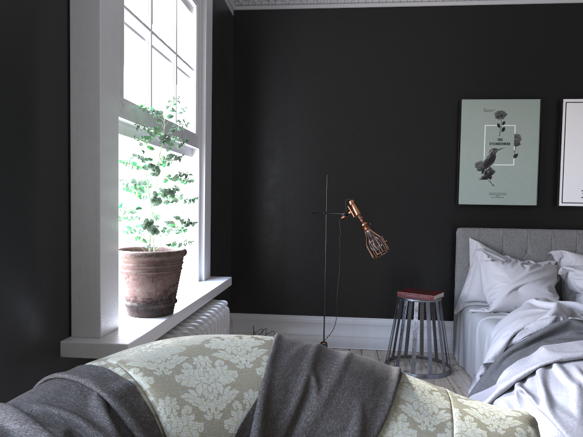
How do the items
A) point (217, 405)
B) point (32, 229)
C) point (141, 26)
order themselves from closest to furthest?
point (217, 405) < point (32, 229) < point (141, 26)

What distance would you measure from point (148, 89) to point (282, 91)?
2659 mm

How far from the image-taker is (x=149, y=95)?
281 cm

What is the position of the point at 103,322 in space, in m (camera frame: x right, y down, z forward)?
(-0.82, 0.41, 2.20)

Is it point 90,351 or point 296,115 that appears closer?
point 90,351

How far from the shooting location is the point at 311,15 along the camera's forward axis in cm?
521

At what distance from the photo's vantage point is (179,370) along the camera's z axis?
1184 millimetres

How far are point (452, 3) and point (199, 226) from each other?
345cm

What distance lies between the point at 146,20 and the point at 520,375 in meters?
2.87

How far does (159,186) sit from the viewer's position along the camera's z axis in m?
3.86

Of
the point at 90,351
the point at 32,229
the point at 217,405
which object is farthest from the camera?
the point at 90,351

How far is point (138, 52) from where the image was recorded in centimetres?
265

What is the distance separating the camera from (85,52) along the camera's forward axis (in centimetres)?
212

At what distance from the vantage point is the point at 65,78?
6.93ft

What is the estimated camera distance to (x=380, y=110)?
17.0 feet

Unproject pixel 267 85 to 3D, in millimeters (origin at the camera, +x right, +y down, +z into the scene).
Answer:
(-253, -1497, 5282)

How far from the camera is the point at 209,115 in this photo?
3.89 metres

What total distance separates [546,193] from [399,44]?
2117mm

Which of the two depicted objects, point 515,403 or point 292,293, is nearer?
point 515,403

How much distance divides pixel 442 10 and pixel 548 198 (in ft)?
7.11

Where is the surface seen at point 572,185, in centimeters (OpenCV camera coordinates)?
(278, -43, 499)

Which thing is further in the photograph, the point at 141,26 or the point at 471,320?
the point at 471,320

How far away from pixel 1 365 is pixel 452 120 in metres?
4.55
